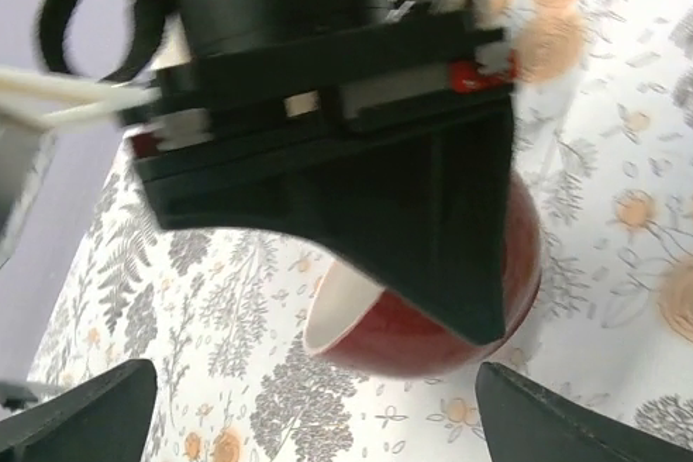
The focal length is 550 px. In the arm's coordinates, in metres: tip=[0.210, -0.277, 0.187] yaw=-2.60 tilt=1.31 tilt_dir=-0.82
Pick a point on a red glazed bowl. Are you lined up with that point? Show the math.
Red glazed bowl: pixel (364, 330)
Where the gripper would land if lowered vertically: (518, 440)
Offset right in the picture ≈ -0.011 m
Offset up in the picture ≈ 0.025 m
Picture right, in the arm's axes = (cos(yaw), sin(yaw)) = (cos(-2.60), sin(-2.60)) = (-0.857, -0.516)
Picture up, in the arm's axes = (-sin(yaw), cos(yaw)) = (0.516, -0.857)
Move = offset right × picture right + offset up × picture up = -0.011 × (-0.857, -0.516) + 0.025 × (0.516, -0.857) = (0.022, -0.016) m
Target = tip + move = (0.210, -0.277) + (0.022, -0.016) = (0.232, -0.293) m
Length of the move = √(0.022² + (-0.016)²) = 0.027 m
Lined up (within 0.02 m)? 0.027 ≥ 0.02, so no
